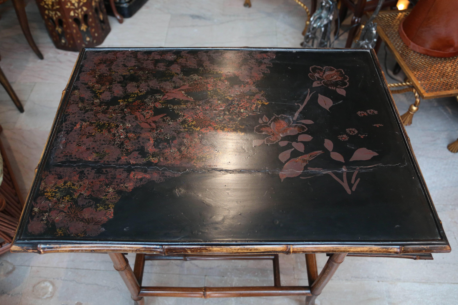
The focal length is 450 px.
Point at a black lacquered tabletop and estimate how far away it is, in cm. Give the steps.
Location: (228, 150)
Edges: (45, 150), (411, 153)
Size in the image = sqrt((411 - 45)^2 + (153 - 150)^2) = 366 px
Physical size ≈ 69.9 cm
Depth = focal length * physical size / size in the image = 450 * 69.9 / 366 = 85.9 cm
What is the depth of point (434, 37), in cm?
120.8
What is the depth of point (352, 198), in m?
0.801
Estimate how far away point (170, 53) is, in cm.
103.9
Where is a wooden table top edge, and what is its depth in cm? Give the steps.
Location: (231, 248)
Edges: (13, 248), (449, 248)
Size in the image = 449 - 13 = 436 px
Physical size ≈ 73.2 cm
Depth = focal length * physical size / size in the image = 450 * 73.2 / 436 = 75.6 cm
